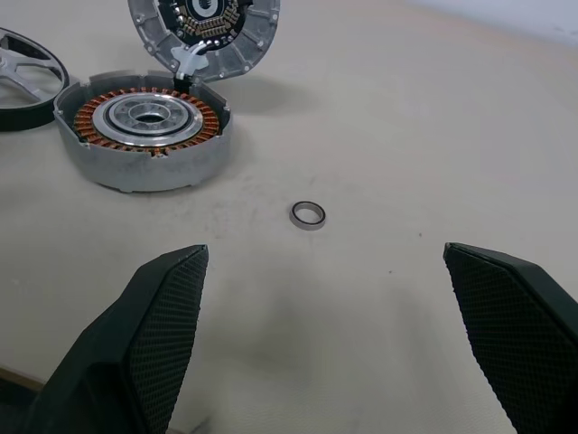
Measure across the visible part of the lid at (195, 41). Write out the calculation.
Physical span ≈ 8.4 cm
Opposite edges: (143, 41), (272, 41)
Span in the image = 272 - 143 = 129 px
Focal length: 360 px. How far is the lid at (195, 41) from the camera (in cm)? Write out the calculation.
Distance from the camera = focal length × physical span / span in the image = 360 × 8.4 / 129 = 23.4 cm
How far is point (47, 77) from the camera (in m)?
0.261
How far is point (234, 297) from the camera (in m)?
0.157
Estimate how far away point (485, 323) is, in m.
0.083
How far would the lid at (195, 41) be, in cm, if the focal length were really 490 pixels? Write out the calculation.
Distance from the camera = focal length × physical span / span in the image = 490 × 8.4 / 129 = 31.9 cm
